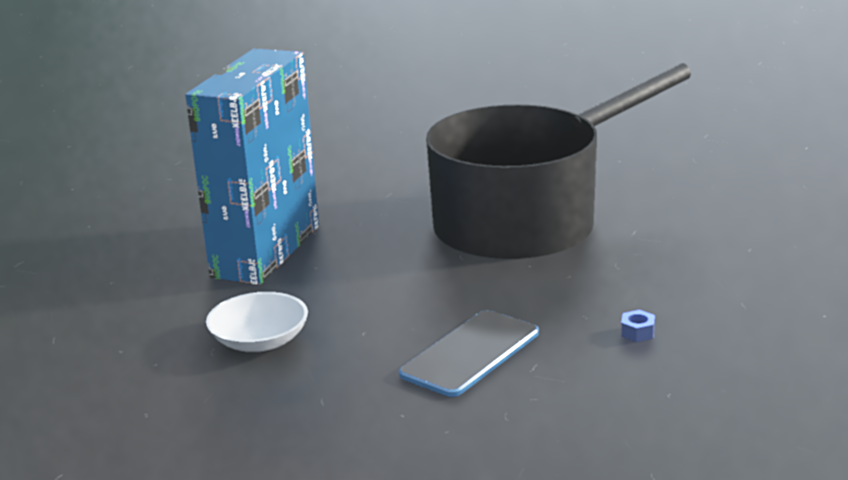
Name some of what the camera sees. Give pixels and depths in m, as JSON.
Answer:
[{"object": "box", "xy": [253, 163], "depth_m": 1.446}, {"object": "phone", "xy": [468, 353], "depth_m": 1.323}]

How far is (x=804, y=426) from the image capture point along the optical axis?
1196 millimetres

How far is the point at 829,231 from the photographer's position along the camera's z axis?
154.8cm

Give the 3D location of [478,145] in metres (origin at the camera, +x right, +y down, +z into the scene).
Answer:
(0.068, -0.118, 1.661)

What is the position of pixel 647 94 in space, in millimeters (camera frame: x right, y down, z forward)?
(275, -179, 1636)

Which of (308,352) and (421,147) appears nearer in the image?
(308,352)

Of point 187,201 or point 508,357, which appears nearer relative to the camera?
point 508,357

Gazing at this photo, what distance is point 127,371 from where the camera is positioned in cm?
133.9

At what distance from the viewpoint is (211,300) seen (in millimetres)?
1467

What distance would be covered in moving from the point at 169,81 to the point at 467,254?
0.814m

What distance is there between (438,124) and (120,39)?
0.976 m

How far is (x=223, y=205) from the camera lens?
1.465 meters

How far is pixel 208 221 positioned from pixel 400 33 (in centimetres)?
93.1

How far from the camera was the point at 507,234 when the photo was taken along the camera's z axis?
150.9 centimetres

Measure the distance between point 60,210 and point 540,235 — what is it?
0.631m

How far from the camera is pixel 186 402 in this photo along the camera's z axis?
50.47 inches

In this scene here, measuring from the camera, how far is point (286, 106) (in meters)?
1.506

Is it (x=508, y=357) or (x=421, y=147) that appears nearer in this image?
(x=508, y=357)
